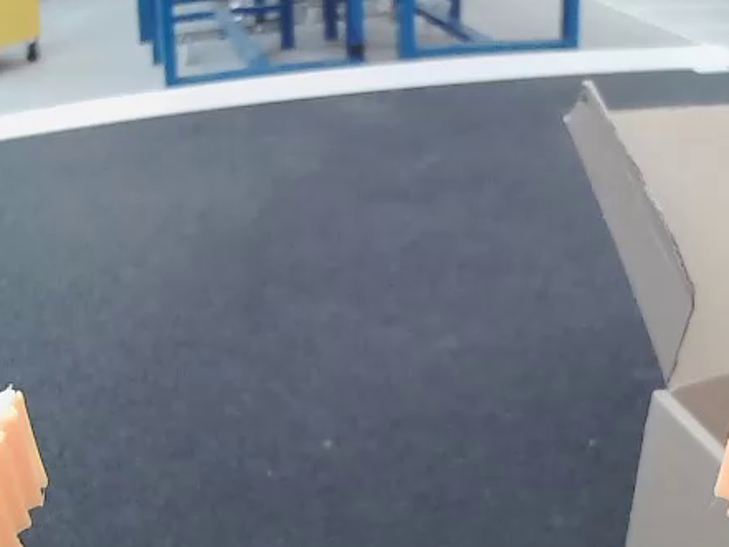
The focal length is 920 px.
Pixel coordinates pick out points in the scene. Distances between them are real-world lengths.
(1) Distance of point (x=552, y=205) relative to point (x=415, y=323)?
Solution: About 8.5 inches
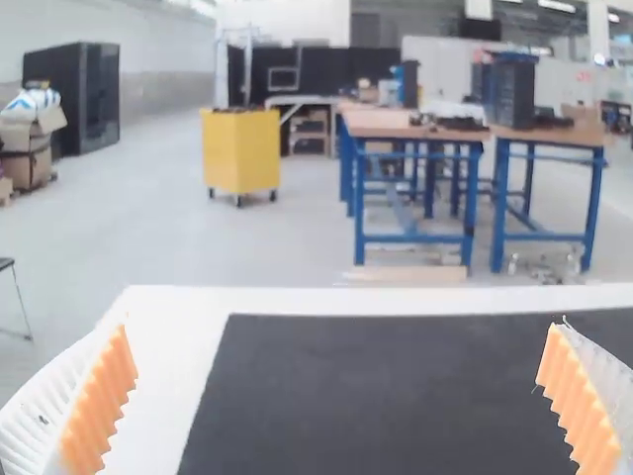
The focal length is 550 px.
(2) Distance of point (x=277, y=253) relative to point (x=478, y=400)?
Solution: About 116.8 inches
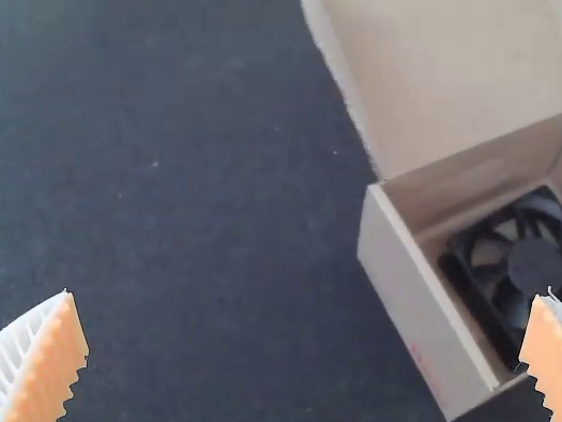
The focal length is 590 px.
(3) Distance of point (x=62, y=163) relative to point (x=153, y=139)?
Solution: About 3.0 inches
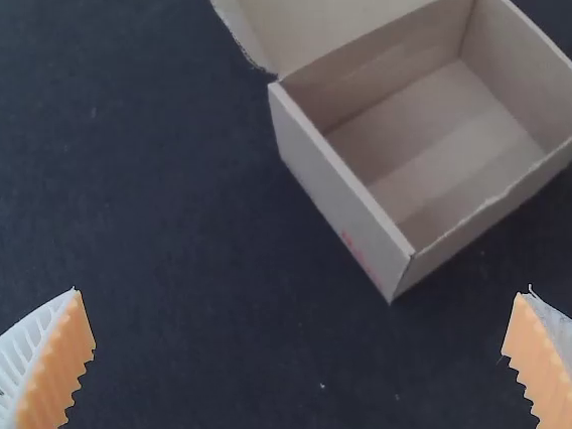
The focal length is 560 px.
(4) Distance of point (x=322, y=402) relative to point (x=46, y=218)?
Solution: About 9.4 inches
